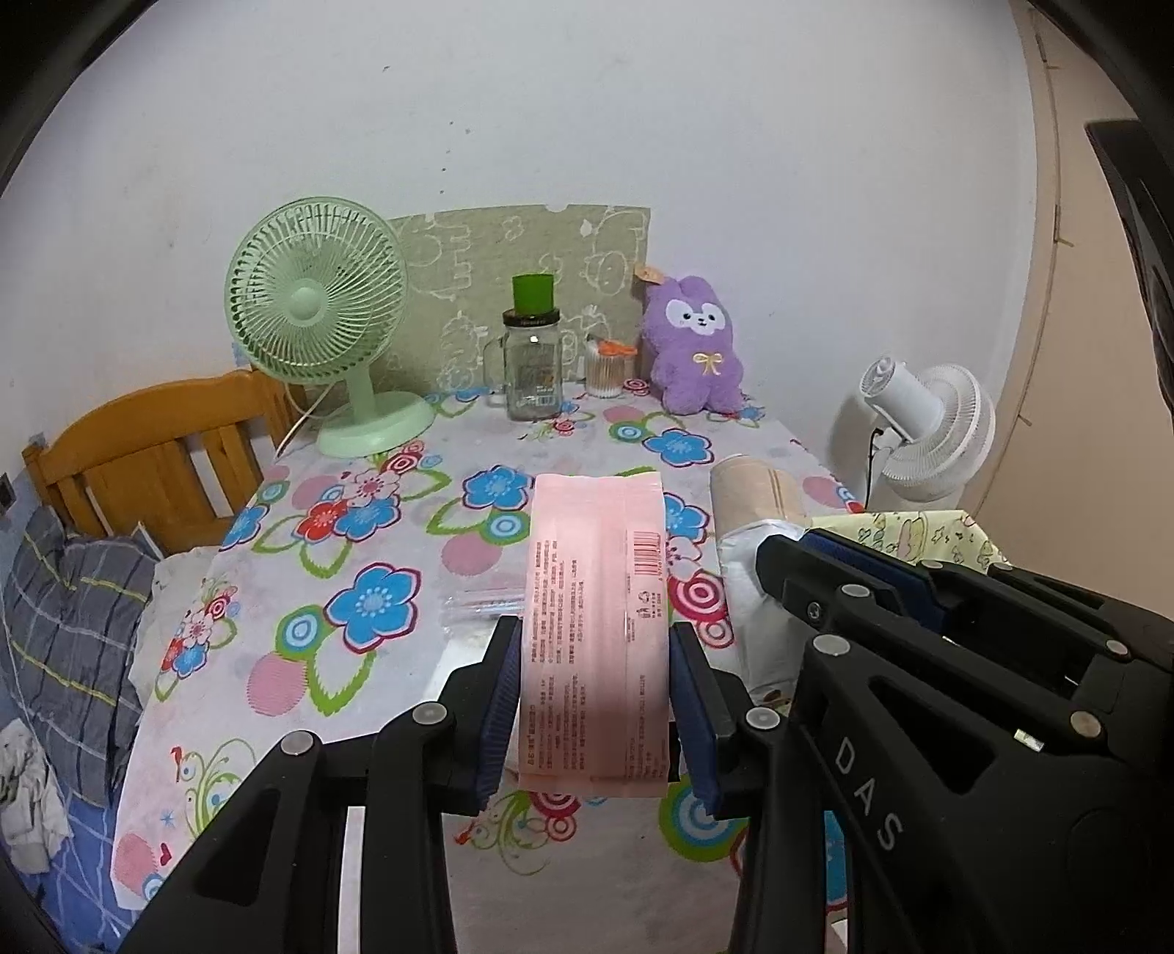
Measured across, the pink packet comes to 3.7 cm.
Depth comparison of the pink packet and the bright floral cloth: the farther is the bright floral cloth.
